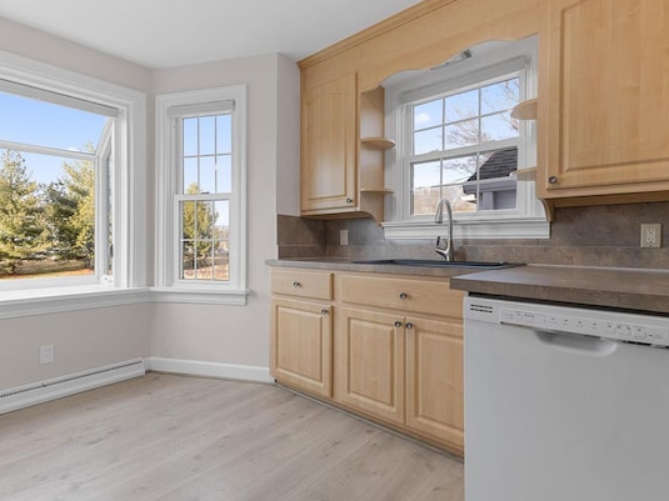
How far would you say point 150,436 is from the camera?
213 cm

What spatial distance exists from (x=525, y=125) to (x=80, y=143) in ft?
10.6

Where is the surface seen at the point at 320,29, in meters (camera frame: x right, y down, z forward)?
(-0.09, -1.49, 2.66)

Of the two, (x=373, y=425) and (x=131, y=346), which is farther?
(x=131, y=346)

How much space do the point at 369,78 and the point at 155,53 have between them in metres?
1.66

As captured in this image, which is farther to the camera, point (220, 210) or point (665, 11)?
point (220, 210)

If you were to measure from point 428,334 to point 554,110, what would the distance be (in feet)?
3.89

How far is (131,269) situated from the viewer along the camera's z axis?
10.3 ft

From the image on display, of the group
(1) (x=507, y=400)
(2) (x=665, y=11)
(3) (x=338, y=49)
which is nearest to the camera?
(1) (x=507, y=400)

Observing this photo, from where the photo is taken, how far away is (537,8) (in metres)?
1.92

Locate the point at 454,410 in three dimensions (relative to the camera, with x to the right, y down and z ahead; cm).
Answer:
(56, 75, 182)

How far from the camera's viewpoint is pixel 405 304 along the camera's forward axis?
6.65 ft

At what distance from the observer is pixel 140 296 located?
3.18 m

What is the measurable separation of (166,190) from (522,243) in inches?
106

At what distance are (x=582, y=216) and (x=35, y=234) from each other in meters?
3.57

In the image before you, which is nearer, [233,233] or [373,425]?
[373,425]

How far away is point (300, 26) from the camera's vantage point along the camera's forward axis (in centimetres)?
263

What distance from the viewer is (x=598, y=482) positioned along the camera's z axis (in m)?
1.00

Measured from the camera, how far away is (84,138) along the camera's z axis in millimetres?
3156

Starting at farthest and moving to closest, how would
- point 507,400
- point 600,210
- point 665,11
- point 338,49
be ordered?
1. point 338,49
2. point 600,210
3. point 665,11
4. point 507,400

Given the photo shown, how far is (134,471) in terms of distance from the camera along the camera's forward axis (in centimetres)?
180

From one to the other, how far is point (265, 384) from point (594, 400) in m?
2.35

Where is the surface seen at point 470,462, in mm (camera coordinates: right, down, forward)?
(439, 686, 1257)
